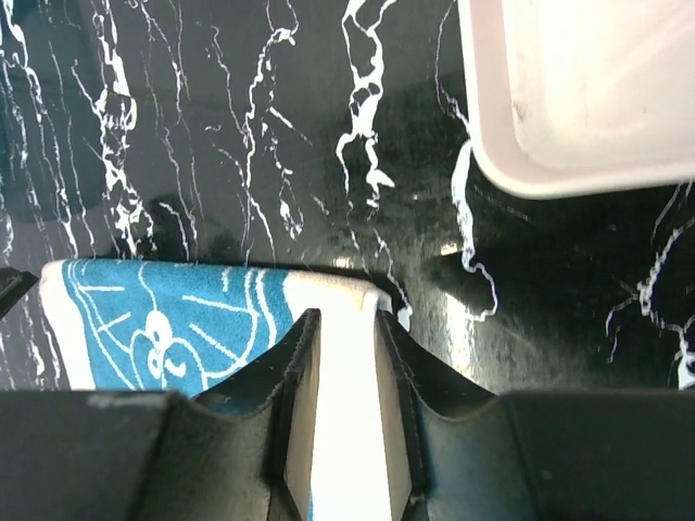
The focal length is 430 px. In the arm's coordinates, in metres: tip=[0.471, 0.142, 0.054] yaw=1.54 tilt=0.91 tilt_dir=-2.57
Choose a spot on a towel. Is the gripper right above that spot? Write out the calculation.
Towel: at (138, 325)
Spot straight below the gripper: (405, 296)
Error right in the image ~ -0.209 m
Error up in the image ~ -0.047 m
Image right, in the arm's axes = (cos(yaw), sin(yaw)) = (cos(1.54), sin(1.54)) = (0.031, 1.000)
Image up, in the arm's axes = (-sin(yaw), cos(yaw)) = (-1.000, 0.031)
Move = error right * image right + error up * image up = -0.209 * (0.031, 1.000) + (-0.047) * (-1.000, 0.031) = (0.041, -0.210) m
Target = tip + move = (0.471, 0.142) + (0.041, -0.210) = (0.512, -0.068) m
Length of the move = sqrt(0.041**2 + (-0.210)**2) = 0.214 m
Lined up (within 0.02 m)? 0.214 >= 0.02, so no
